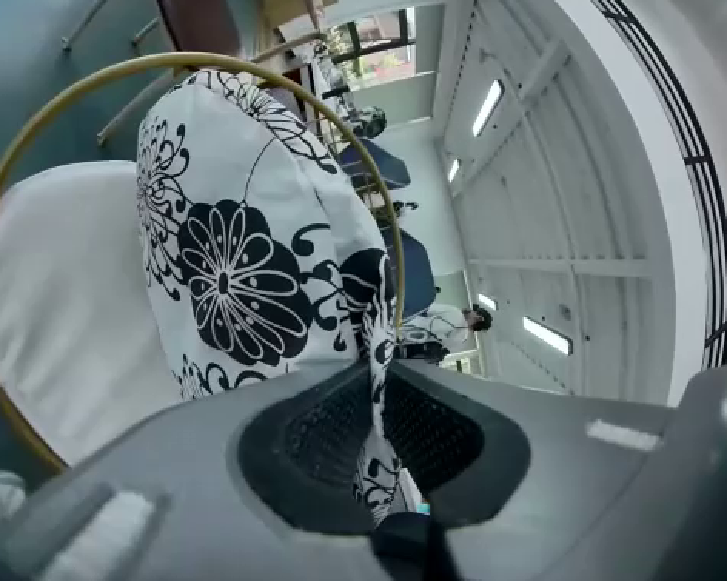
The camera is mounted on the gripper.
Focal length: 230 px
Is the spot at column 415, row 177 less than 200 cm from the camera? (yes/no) no
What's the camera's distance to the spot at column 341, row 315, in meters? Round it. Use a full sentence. Measured from the camera, the spot at column 341, row 315 is 0.11 m away.
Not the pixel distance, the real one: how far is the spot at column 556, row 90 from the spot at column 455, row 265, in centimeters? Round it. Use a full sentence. The distance from the spot at column 556, row 90 to the spot at column 455, row 265 is 393 cm.
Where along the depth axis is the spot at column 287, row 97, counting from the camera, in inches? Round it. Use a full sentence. The range from the camera to the spot at column 287, row 97 is 28 in.
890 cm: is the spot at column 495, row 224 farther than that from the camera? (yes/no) no
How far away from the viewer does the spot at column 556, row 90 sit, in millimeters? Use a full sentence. The range from the camera to the spot at column 556, row 90 is 1287 mm.
